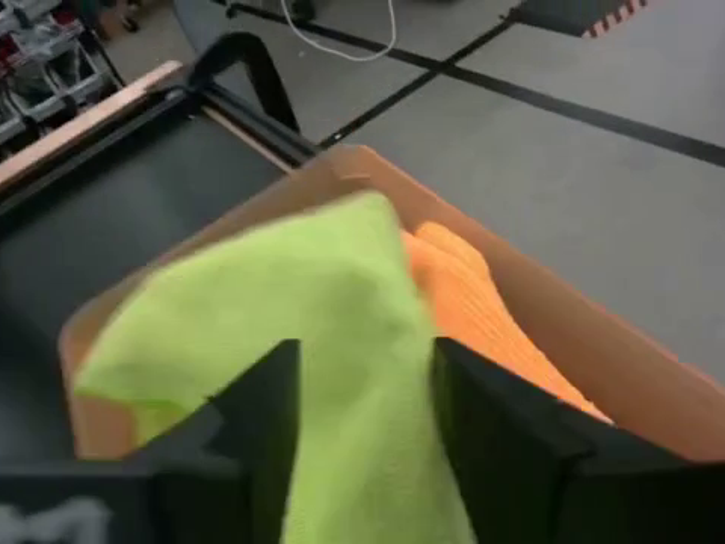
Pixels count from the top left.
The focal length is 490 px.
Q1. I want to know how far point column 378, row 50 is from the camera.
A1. Approx. 89.9 in

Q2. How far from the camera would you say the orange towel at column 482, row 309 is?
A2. Approx. 5.8 in

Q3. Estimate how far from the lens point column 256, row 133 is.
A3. Approx. 16.5 in

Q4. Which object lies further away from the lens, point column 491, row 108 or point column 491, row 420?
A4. Point column 491, row 108

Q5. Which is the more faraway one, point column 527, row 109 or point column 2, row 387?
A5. Point column 527, row 109

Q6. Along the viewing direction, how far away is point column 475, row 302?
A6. Approx. 5.9 in

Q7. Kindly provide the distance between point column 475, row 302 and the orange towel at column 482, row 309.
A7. Approx. 0.1 in

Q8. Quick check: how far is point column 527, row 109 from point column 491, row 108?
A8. Approx. 4.8 in

